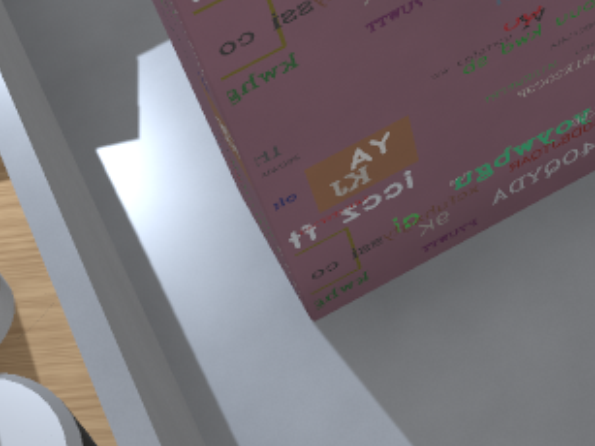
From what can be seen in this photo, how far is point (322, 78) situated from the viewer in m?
0.362

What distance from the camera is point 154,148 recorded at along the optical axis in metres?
0.531

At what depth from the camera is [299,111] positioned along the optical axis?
36.9 cm

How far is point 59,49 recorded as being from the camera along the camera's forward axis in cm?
57.8
